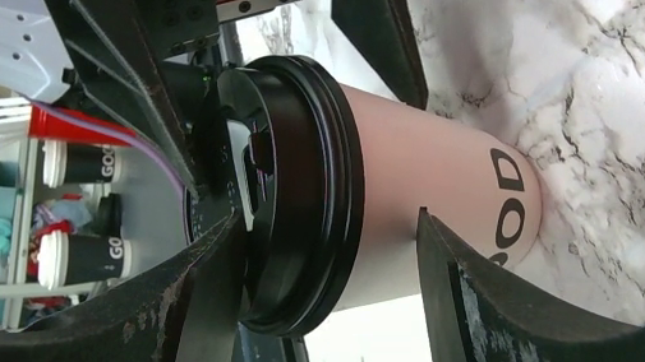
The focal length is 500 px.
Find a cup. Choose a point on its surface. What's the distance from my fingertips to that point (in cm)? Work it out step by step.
Where the fingertips would meet: at (333, 227), depth ≈ 14.9 cm
Cup: at (70, 259), depth ≈ 74.6 cm
Ahead = object depth - fingertip depth = 74.6 - 14.9 = 59.7 cm
Right of the fingertips ≈ -41.8 cm
Down from the fingertips ≈ 12.9 cm
Distance = √(ahead² + right² + down²) = √(59.7² + (-41.8)² + 12.9²) = 74.0 cm
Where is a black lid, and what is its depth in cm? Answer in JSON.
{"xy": [303, 161], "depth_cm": 13.1}
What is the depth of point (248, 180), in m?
0.146
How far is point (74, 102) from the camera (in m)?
0.448
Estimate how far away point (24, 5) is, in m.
0.399
